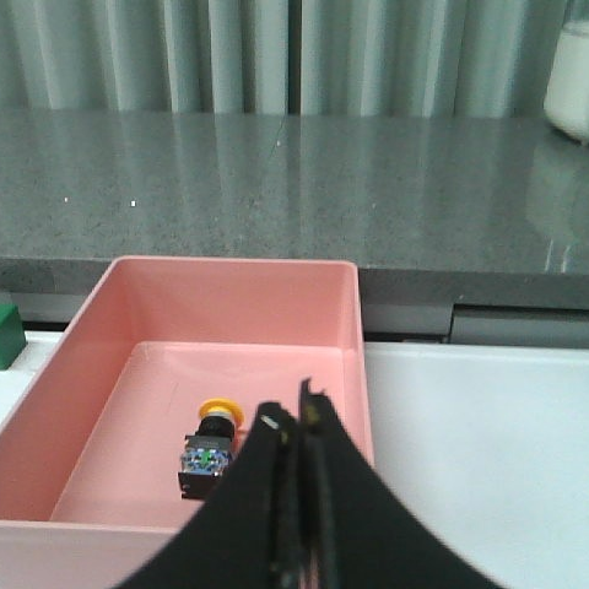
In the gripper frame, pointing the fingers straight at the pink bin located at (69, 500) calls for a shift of 0.167 metres left and 0.245 metres down.
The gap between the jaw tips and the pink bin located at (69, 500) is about 0.403 metres.
